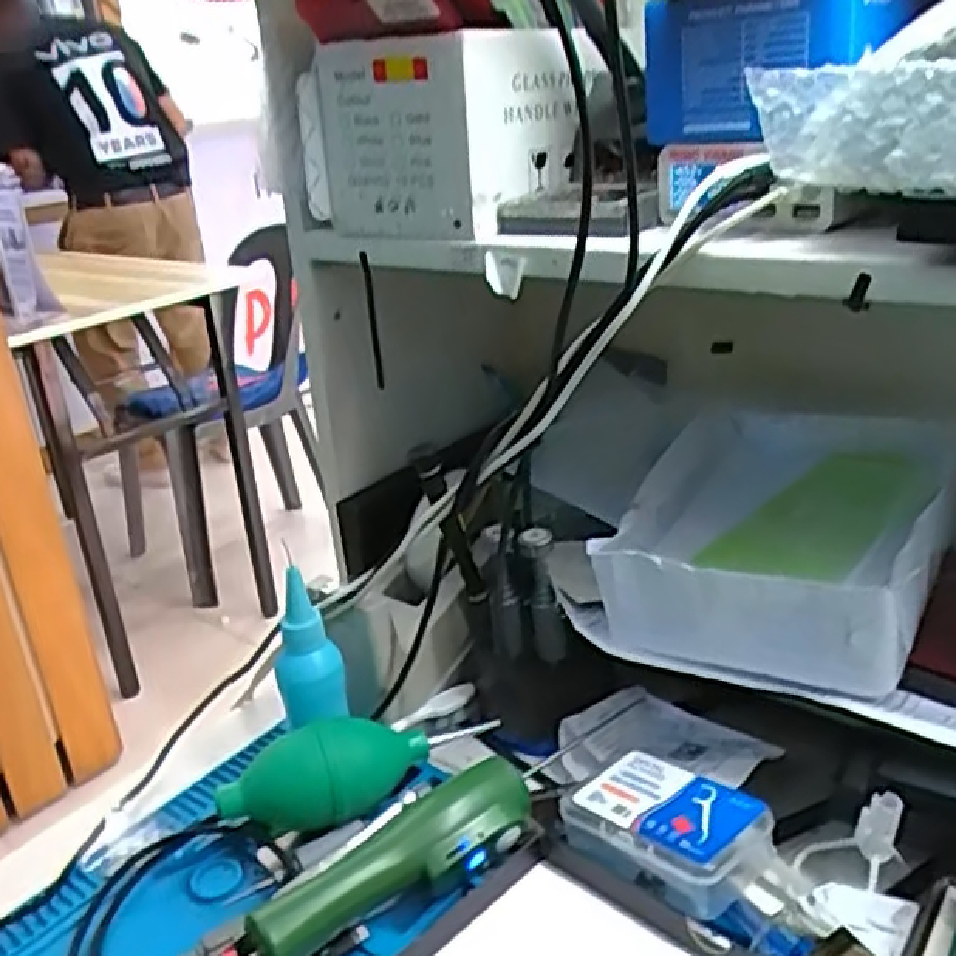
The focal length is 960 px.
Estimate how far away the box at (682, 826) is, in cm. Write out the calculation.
Endpoints: (594, 776), (755, 876)
Real size ≈ 8.4 cm
Size in the image = √((755 - 594)² + (876 - 776)²) = 190 px
Distance from the camera = focal length · real size / size in the image = 960 · 8.4 / 190 = 42.4 cm
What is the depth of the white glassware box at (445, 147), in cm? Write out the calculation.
Endpoints: (320, 124), (578, 124)
Real size ≈ 13.2 cm
Size in the image = 578 - 320 = 258 px
Distance from the camera = focal length · real size / size in the image = 960 · 13.2 / 258 = 49.1 cm
